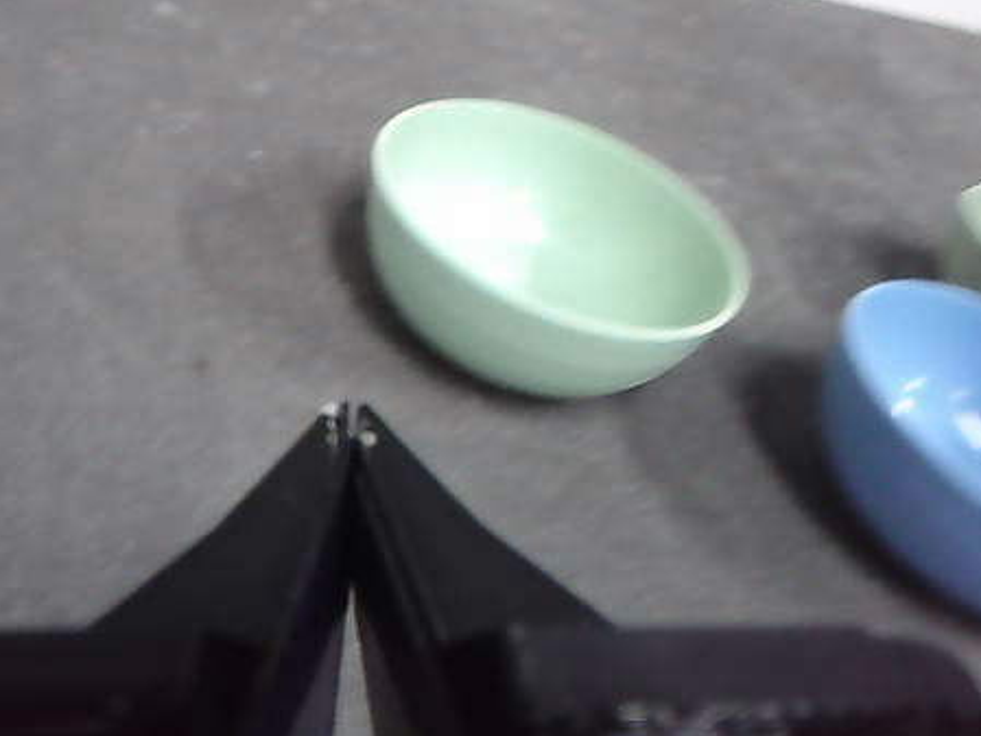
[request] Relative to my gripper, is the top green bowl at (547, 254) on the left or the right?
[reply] Right
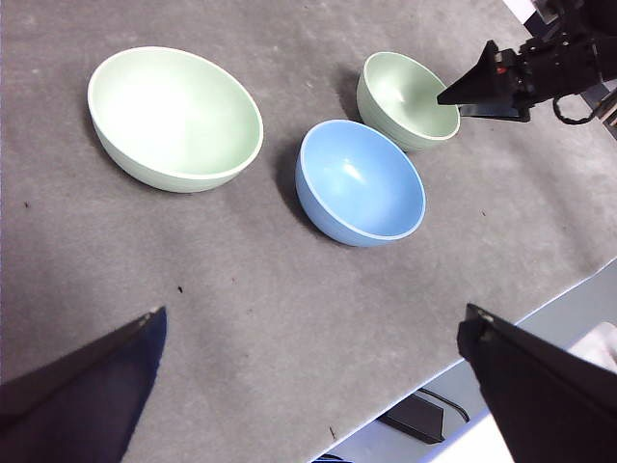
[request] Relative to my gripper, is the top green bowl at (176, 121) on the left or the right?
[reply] Left
